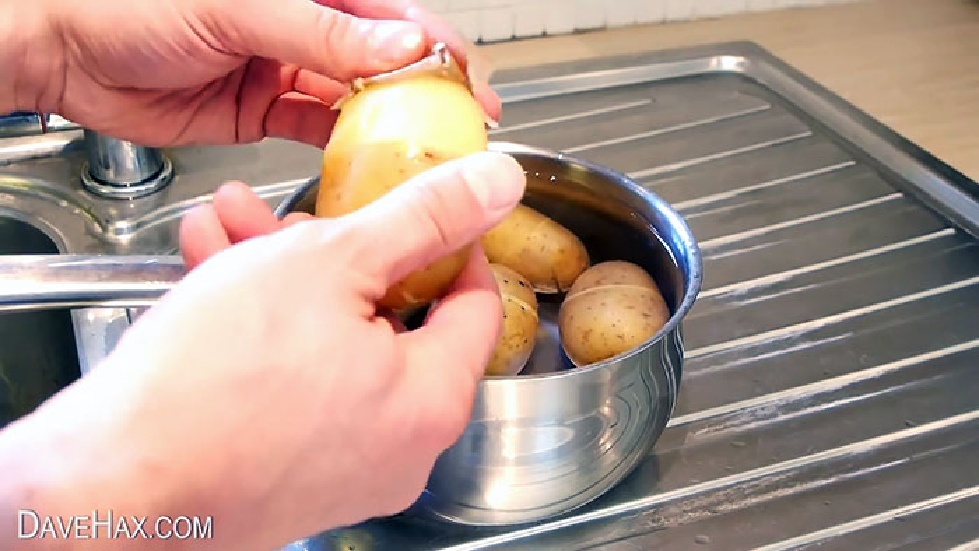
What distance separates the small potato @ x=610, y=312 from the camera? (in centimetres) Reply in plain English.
About 64.1 centimeters.
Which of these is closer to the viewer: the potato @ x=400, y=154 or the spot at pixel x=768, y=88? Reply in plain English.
Going with the potato @ x=400, y=154.
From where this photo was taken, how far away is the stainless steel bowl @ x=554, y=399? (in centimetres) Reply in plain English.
Approximately 56.3 centimeters.
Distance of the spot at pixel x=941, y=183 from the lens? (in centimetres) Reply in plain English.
83.2 centimeters or so.
